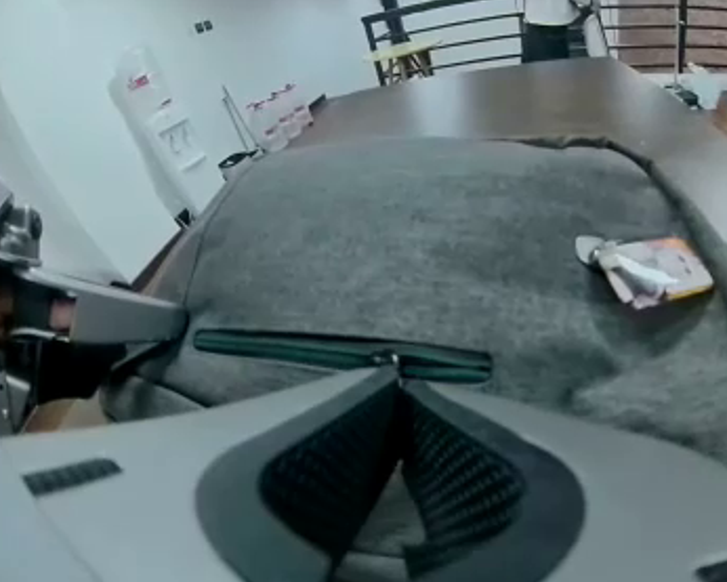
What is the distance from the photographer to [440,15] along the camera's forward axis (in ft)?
8.479

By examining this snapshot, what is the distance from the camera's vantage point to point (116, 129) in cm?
162.4

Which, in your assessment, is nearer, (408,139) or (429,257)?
(429,257)

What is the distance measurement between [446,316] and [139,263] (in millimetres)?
2284

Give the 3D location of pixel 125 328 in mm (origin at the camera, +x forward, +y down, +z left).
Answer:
(167, 28, 136)

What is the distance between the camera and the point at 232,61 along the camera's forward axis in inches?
92.07

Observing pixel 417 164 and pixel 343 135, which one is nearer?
pixel 417 164

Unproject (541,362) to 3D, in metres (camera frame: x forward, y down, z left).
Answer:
(0.128, 0.034, -0.075)

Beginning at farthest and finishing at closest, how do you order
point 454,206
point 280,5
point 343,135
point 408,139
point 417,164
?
point 280,5, point 343,135, point 408,139, point 417,164, point 454,206

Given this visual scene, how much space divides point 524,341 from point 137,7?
9.993ft

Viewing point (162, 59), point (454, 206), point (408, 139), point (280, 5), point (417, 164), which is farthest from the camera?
point (280, 5)

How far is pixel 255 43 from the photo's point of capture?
8.189 feet

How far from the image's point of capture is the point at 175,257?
0.244 m

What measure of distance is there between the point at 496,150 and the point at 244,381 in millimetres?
204

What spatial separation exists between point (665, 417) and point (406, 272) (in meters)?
0.130

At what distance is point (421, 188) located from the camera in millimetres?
174

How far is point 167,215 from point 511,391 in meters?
2.411

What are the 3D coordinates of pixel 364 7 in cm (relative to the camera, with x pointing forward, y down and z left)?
(368.1, -435.6, 11.7)

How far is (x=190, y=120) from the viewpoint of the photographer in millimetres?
1945

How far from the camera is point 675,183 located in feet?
0.491

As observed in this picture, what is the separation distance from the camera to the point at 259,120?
266.2cm

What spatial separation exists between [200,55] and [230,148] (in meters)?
0.852

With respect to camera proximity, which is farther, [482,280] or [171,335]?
[171,335]
